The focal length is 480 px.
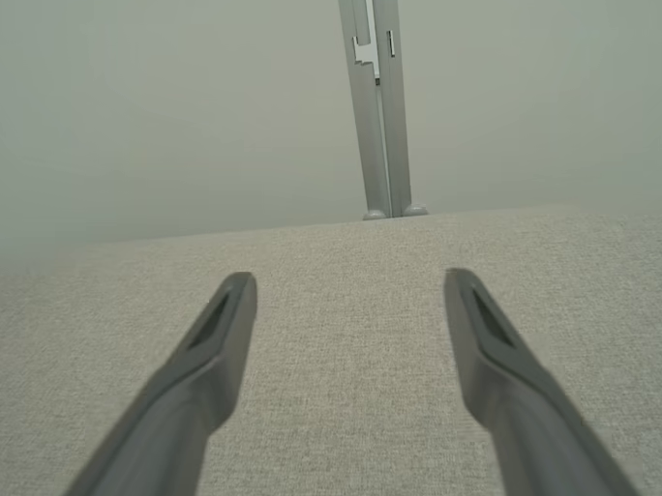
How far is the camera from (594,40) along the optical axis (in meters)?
0.633

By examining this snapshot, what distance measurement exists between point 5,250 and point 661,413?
1.066 meters

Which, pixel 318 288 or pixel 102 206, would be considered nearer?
pixel 318 288

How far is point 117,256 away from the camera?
49.1 cm

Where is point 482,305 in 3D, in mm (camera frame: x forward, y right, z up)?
(97, 31, -12)

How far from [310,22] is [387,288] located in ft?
1.543

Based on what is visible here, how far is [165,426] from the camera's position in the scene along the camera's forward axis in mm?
72

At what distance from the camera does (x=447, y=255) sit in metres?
0.386

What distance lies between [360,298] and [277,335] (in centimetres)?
6.6

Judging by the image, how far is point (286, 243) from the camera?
0.456 m

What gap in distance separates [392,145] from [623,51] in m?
0.337

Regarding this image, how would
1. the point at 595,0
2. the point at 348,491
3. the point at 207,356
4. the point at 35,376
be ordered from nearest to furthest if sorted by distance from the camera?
the point at 207,356 < the point at 348,491 < the point at 35,376 < the point at 595,0

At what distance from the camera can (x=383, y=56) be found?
679mm

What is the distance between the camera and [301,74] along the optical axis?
701 millimetres

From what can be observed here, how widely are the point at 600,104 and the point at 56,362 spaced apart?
72.9 cm

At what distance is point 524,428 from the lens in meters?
0.072

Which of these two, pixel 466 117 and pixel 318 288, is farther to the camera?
pixel 466 117

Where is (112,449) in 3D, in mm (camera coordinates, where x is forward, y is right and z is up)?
(68, -31, -29)

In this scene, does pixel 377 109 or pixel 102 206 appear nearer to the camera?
pixel 377 109

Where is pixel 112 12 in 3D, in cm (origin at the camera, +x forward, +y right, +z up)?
(68.7, -31.7, 34.4)

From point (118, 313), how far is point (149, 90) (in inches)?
18.94

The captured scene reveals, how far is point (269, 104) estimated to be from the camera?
72.8cm

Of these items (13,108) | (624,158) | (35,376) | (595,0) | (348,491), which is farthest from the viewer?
(13,108)
